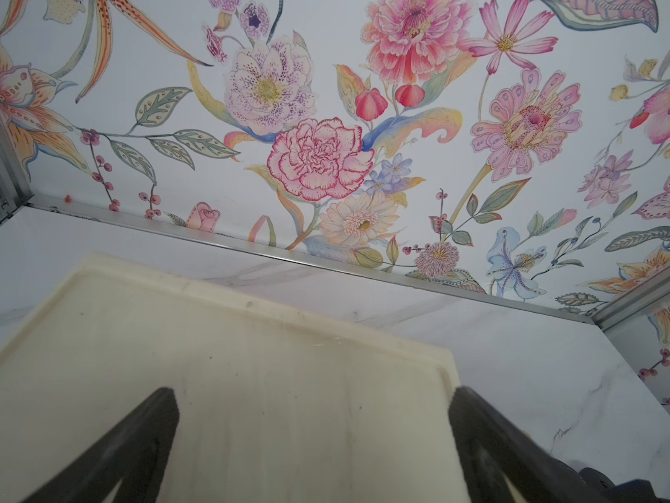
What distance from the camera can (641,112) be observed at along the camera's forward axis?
420 millimetres

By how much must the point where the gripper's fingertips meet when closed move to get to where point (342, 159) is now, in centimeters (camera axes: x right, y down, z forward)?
(1.6, -18.1, 33.2)

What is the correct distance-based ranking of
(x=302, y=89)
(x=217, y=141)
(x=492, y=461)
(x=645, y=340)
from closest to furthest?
(x=492, y=461) → (x=302, y=89) → (x=217, y=141) → (x=645, y=340)

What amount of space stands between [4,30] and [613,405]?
99.9cm

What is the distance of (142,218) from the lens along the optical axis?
45.6 centimetres

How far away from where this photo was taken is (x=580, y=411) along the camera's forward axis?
480mm

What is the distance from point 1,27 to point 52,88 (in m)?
0.063

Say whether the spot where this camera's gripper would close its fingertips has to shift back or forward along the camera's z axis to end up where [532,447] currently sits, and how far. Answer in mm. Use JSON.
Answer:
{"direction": "back", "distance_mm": 23}

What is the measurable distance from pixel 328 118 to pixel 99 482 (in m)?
0.399

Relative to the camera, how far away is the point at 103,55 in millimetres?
313

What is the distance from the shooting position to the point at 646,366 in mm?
651

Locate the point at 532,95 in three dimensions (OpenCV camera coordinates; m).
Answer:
(0.265, -0.198, 0.397)

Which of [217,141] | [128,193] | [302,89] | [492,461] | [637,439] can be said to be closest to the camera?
[492,461]

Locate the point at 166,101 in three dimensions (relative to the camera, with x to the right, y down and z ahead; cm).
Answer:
(-22.3, -18.5, 35.2)

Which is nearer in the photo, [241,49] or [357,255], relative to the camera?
[241,49]

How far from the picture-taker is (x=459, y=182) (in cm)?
47.6

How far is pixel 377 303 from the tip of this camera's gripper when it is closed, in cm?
39.6

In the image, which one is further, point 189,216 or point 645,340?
point 645,340

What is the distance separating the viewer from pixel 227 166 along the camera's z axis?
0.417 metres

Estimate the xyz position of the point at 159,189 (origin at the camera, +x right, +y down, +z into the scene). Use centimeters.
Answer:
(-28.1, -9.3, 42.9)

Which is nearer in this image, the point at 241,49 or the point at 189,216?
the point at 241,49

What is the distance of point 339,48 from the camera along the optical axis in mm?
337

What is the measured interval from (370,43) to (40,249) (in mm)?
486

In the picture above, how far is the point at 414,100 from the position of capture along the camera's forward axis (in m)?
0.385

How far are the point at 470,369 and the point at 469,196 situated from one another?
263 mm

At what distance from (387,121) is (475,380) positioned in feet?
1.258

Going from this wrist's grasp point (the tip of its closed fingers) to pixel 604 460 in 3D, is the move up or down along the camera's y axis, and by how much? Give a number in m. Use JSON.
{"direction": "down", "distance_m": 0.229}
